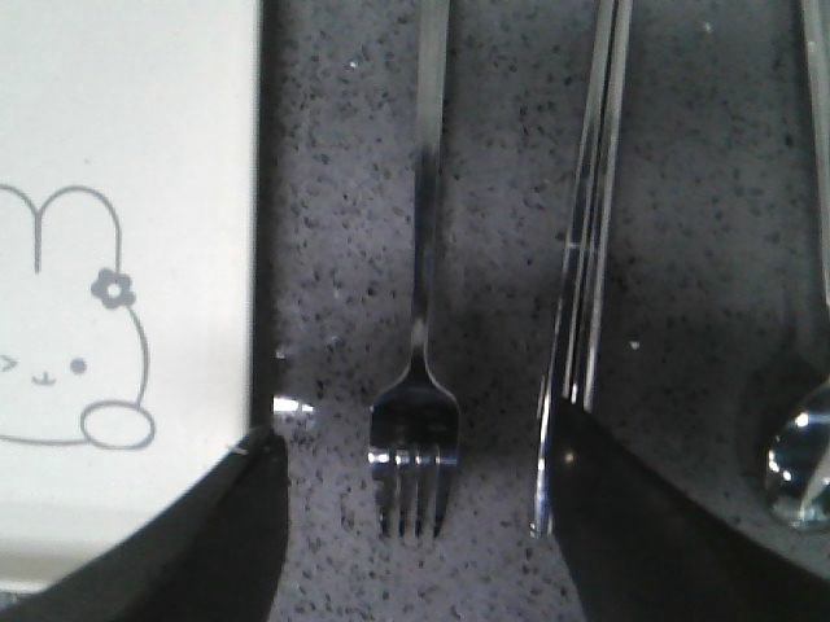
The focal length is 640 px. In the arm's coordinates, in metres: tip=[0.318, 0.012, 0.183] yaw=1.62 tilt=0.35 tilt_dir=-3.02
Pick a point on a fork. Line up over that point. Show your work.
Fork: pixel (413, 434)
Going straight down, the gripper lands at: (431, 409)
Error right in the picture: about -0.005 m
Error up in the picture: about -0.007 m
Picture right, in the arm's axes = (cos(yaw), sin(yaw)) = (cos(1.62), sin(1.62)) = (-0.049, 0.999)
Picture up, in the arm's axes = (-sin(yaw), cos(yaw)) = (-0.999, -0.049)
Move = error right * picture right + error up * picture up = -0.005 * (-0.049, 0.999) + (-0.007) * (-0.999, -0.049) = (0.007, -0.005) m
Target = tip + move = (0.318, 0.012) + (0.007, -0.005) = (0.325, 0.007) m
Length of the move = sqrt(0.007^2 + (-0.005)^2) = 0.009 m
Lined up before moving (within 0.02 m)? 0.009 < 0.02, so yes
